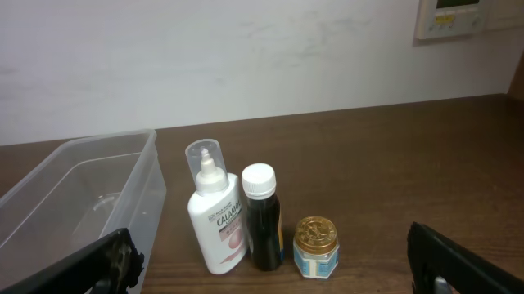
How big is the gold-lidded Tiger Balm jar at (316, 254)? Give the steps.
True span ≈ 5.8 cm
Edges: (316, 216), (316, 278)
Apparent span = 278 − 216 = 62 px
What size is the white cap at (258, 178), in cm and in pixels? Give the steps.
True span ≈ 3.3 cm
Edges: (258, 163), (258, 199)
Apparent span = 199 − 163 = 36 px
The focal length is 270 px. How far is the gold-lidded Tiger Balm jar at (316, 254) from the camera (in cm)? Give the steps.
Distance from the camera = focal length × true span / apparent span = 270 × 5.8 / 62 = 25.3 cm
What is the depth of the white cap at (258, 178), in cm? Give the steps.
Distance from the camera = focal length × true span / apparent span = 270 × 3.3 / 36 = 24.8 cm
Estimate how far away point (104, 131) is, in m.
0.644
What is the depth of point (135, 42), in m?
0.547
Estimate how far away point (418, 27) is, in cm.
53.6
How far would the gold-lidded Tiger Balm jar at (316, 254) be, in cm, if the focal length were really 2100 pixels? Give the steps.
Distance from the camera = focal length × true span / apparent span = 2100 × 5.8 / 62 = 196.5 cm
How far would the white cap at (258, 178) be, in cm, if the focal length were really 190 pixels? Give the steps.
Distance from the camera = focal length × true span / apparent span = 190 × 3.3 / 36 = 17.4 cm
